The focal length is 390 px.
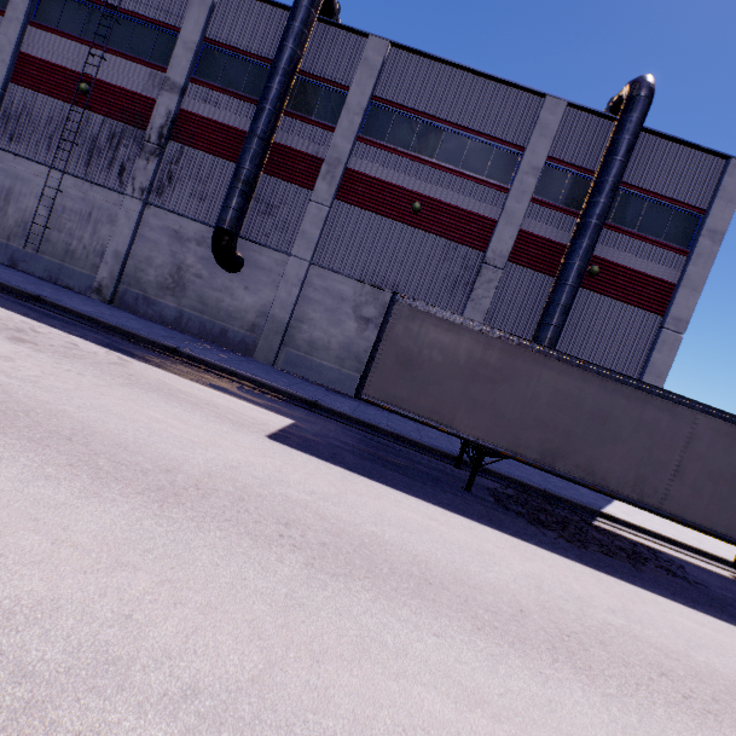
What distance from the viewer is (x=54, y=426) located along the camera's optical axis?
17.5 feet

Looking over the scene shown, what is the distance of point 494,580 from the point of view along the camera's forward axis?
5.50 meters

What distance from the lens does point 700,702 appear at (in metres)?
4.37

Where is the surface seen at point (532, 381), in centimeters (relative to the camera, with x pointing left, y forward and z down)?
(-400, 931, 32)

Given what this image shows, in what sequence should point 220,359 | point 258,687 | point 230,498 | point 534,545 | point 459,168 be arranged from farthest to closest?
point 459,168 → point 220,359 → point 534,545 → point 230,498 → point 258,687

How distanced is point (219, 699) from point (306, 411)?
9560 millimetres

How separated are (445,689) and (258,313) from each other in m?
16.1

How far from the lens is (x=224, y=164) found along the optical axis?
17.4m

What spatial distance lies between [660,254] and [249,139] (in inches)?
695

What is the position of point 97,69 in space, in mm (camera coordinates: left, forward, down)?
(12036, 17458, -13293)

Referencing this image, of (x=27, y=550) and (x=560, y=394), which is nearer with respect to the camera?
(x=27, y=550)

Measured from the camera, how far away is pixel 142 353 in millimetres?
11608

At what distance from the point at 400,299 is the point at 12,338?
859cm

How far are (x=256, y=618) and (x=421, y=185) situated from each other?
17227 mm

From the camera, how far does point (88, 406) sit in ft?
20.9

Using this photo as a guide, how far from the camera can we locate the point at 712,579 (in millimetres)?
9917

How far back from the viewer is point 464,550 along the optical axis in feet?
20.1

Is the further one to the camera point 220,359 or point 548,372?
point 220,359

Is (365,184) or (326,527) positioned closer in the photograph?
(326,527)

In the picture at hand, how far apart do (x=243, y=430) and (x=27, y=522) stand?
15.0ft

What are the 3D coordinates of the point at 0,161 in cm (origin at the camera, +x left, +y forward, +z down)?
(1693, 1817, -954)

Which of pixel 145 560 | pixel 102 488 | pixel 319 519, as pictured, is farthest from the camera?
pixel 319 519

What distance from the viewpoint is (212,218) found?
17.5 meters
